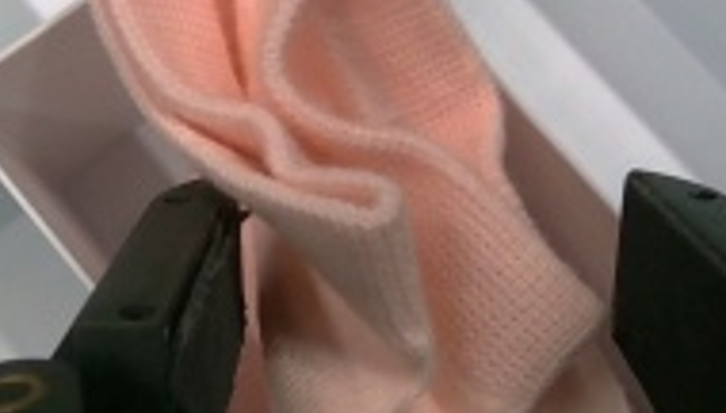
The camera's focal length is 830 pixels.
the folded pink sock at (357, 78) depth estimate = 10.1cm
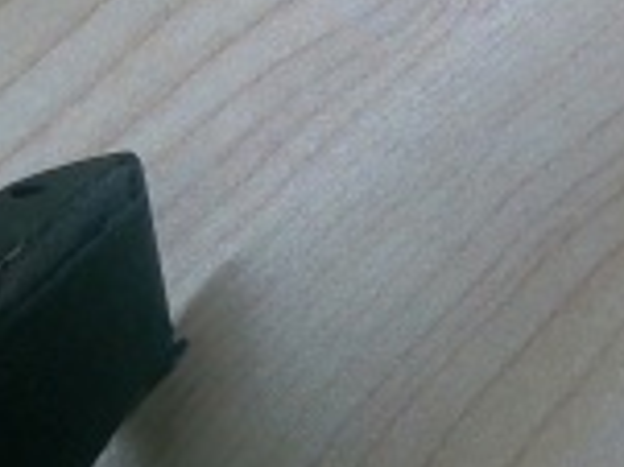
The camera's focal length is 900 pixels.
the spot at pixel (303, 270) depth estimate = 10.3cm
